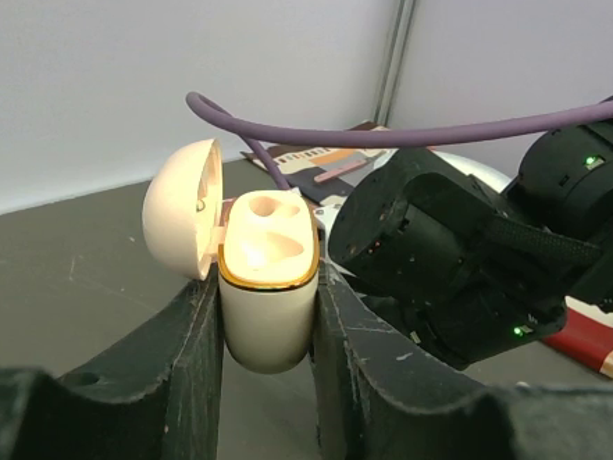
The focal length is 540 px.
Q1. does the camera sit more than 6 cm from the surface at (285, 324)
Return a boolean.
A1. true

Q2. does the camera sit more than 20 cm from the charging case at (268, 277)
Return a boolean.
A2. false

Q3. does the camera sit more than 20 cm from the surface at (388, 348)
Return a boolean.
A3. false

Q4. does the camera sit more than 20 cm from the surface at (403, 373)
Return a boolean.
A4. false

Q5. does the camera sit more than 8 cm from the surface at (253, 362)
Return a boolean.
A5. true

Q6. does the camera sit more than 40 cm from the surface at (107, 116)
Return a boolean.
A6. true

